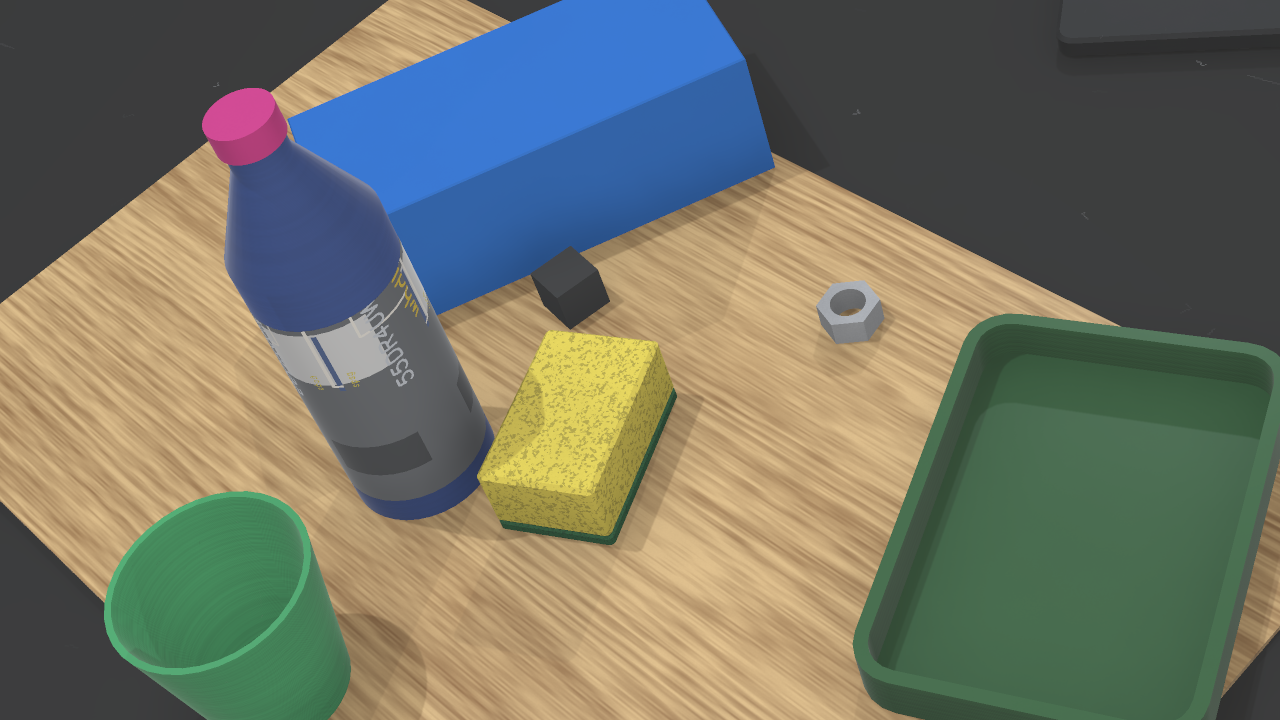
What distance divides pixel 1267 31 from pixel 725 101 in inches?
10.45

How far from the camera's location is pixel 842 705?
2.526 feet

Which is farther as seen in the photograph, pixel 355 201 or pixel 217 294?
pixel 217 294

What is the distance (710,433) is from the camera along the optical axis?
878 mm

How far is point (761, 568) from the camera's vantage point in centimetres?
82.3

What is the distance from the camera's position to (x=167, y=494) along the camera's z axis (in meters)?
0.939

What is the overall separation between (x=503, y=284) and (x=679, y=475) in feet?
0.535

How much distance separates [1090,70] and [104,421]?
0.526 metres

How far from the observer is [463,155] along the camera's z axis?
0.933m

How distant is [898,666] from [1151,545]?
113 mm

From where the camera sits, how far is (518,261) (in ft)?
3.171

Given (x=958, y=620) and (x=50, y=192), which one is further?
(x=50, y=192)

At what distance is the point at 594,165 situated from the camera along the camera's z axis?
0.942 meters

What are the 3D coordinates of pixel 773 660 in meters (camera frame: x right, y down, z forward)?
(0.054, 0.122, 0.792)

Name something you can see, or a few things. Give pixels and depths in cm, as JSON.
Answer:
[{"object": "bottle", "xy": [346, 315], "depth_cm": 79.2}, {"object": "tray", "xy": [1076, 528], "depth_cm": 79.3}]

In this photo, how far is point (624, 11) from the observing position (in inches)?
38.39

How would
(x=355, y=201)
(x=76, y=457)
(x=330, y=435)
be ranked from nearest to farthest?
(x=355, y=201)
(x=330, y=435)
(x=76, y=457)

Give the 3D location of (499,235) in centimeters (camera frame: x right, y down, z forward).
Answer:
(-6.9, -6.1, 95.1)
